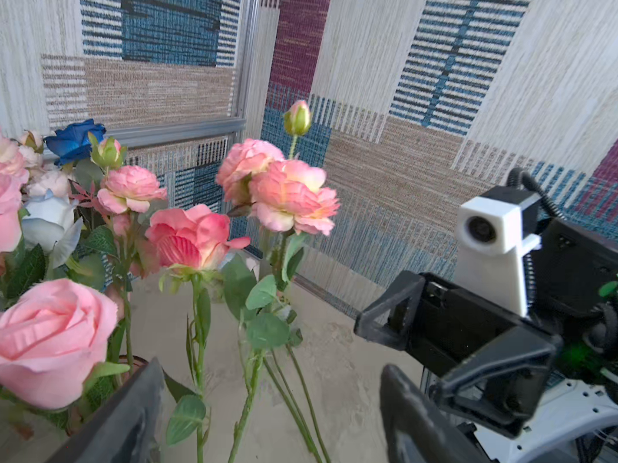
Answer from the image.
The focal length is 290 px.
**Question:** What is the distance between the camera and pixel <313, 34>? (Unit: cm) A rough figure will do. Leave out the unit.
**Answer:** 68

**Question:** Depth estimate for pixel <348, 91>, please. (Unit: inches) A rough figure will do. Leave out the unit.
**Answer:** 27

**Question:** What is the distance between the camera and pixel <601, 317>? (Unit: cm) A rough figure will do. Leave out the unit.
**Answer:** 30

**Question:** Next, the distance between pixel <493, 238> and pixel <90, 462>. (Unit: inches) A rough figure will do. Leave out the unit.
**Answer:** 9

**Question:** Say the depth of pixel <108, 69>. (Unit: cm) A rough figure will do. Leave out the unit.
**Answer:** 48

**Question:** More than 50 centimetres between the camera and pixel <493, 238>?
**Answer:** No.

